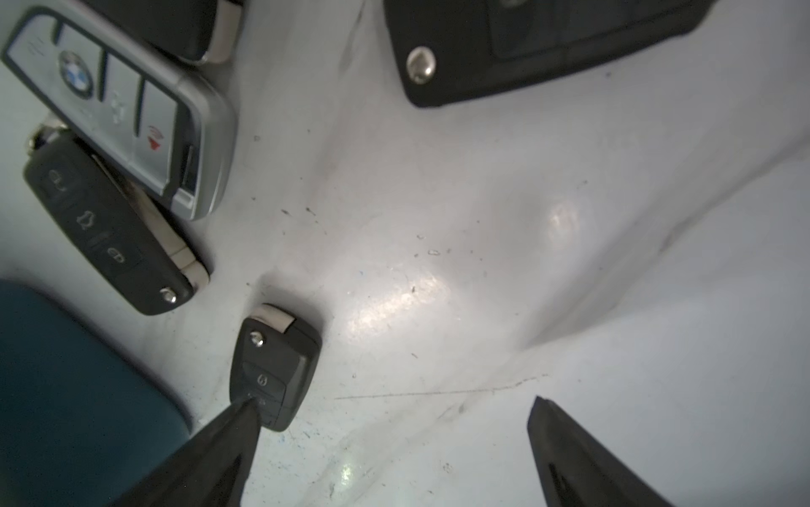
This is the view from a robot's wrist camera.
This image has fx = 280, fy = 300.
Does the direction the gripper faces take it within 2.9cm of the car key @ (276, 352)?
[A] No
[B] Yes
A
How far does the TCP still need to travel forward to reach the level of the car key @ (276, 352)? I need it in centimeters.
1.8cm.
